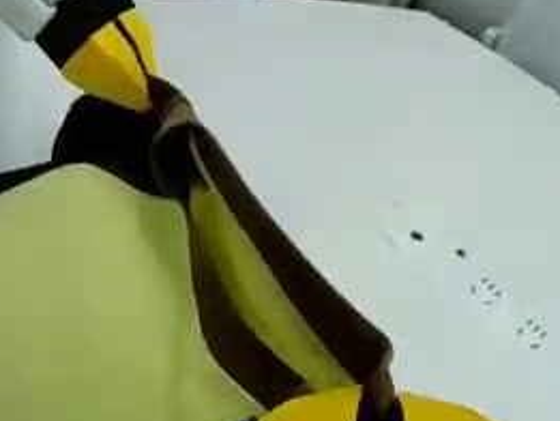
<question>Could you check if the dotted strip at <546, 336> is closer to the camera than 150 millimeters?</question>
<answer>nope</answer>
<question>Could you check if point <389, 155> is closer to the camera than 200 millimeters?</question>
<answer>nope</answer>
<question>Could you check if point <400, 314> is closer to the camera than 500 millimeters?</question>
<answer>yep</answer>
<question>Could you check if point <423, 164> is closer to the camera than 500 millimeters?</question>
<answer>yep</answer>
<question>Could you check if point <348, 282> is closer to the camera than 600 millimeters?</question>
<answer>yep</answer>
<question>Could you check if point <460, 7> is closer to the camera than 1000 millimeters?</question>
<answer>nope</answer>
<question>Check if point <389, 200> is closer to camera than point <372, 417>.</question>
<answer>nope</answer>
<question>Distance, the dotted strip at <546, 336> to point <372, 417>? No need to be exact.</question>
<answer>around 215 millimeters</answer>
